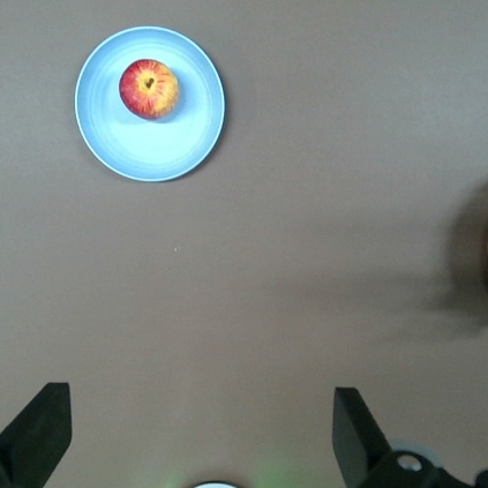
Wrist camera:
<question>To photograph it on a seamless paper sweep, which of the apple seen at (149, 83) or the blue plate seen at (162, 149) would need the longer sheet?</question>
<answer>The blue plate.</answer>
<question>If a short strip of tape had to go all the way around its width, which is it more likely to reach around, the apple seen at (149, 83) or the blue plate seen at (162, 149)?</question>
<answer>The apple.</answer>
